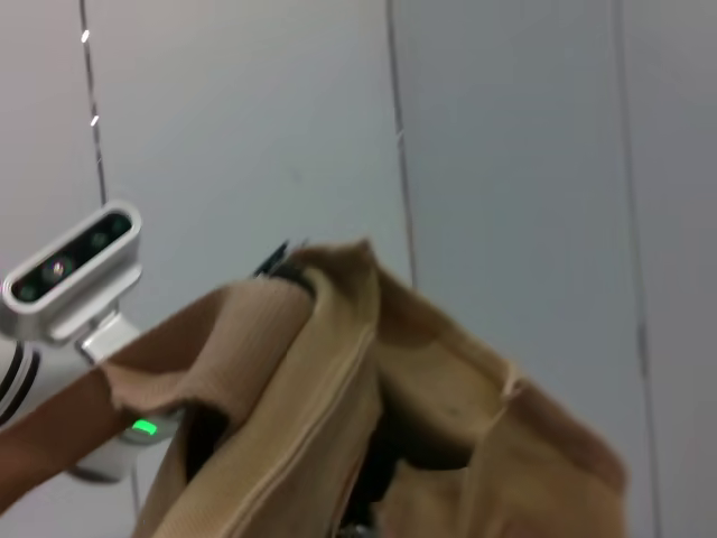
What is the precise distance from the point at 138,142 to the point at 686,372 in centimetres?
65.2

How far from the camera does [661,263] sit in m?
0.598

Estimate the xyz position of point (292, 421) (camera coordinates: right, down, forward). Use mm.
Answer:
(-21, 43, 192)

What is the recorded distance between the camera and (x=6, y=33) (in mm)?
771

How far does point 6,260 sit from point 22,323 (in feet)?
1.585

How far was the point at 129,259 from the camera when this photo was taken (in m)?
0.398

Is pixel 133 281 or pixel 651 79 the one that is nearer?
pixel 133 281

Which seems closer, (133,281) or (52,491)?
(133,281)

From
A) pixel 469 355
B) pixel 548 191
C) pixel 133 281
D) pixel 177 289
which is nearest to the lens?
pixel 469 355

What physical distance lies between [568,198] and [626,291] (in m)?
0.115

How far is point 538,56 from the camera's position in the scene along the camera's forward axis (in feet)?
2.339

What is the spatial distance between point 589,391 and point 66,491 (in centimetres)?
60.5

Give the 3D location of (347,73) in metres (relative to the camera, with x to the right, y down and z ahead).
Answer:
(-0.025, -0.274, 0.947)

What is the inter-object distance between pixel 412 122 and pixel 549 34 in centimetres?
28.1

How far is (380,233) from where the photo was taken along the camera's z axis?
97.6 centimetres

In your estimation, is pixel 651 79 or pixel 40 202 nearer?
pixel 651 79

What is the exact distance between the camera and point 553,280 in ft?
2.372

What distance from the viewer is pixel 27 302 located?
0.352m

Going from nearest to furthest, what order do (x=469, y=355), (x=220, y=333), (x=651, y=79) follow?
(x=220, y=333)
(x=469, y=355)
(x=651, y=79)

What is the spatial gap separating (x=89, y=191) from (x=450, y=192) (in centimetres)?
44.5

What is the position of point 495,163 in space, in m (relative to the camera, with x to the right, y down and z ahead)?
(0.151, -0.125, 0.791)

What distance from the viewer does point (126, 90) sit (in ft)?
2.713

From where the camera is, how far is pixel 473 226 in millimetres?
843
